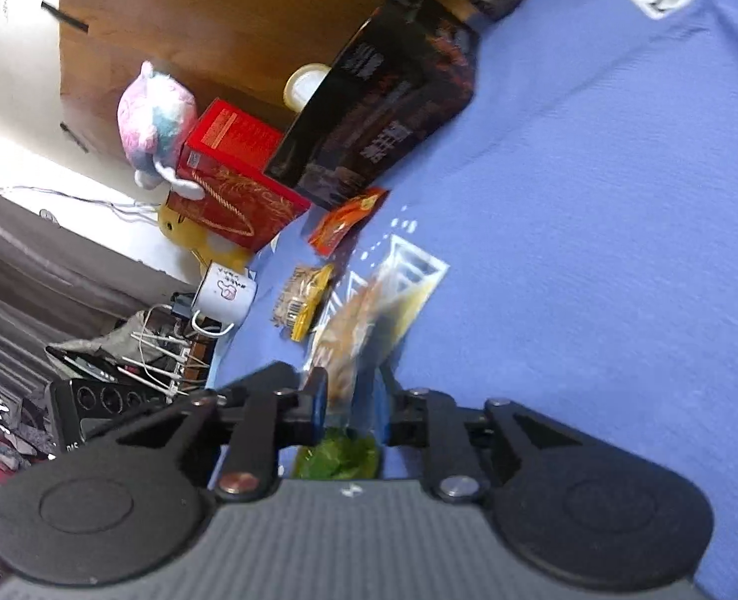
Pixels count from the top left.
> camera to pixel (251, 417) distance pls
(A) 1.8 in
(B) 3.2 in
B
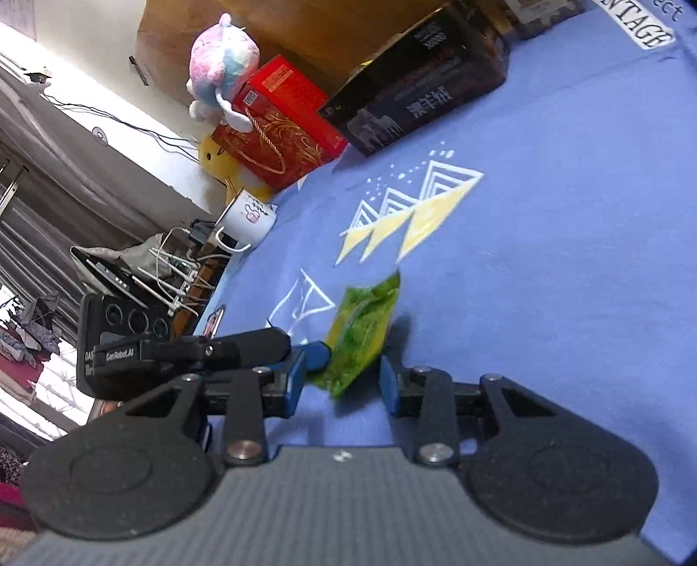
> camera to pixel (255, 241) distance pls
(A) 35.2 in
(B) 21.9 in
B
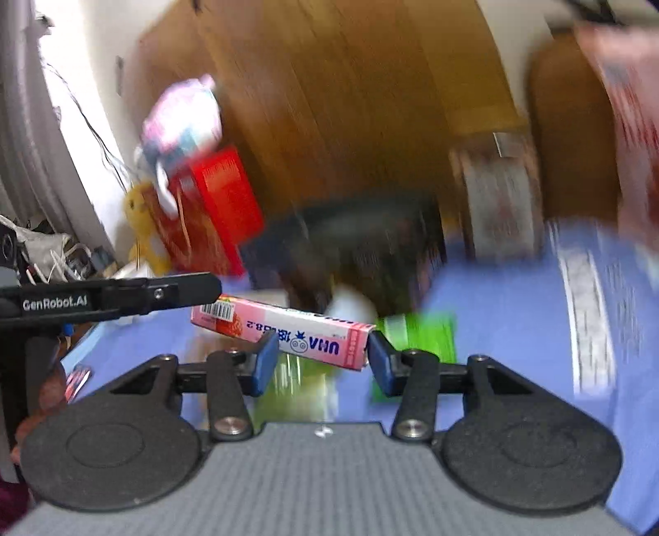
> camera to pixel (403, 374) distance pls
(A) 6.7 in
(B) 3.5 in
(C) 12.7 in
B
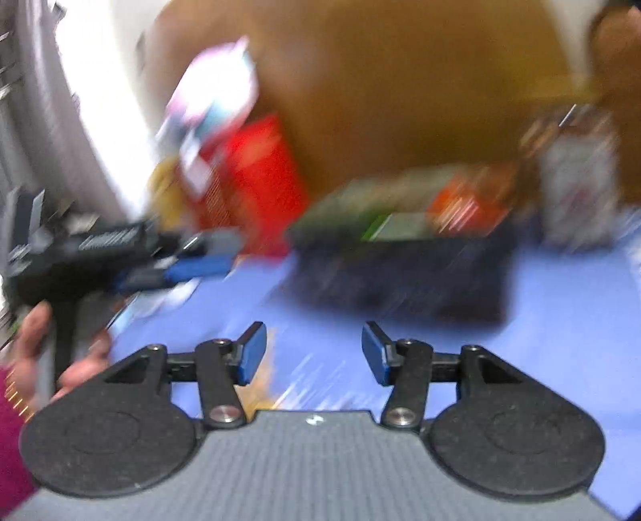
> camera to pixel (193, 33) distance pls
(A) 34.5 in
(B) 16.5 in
B
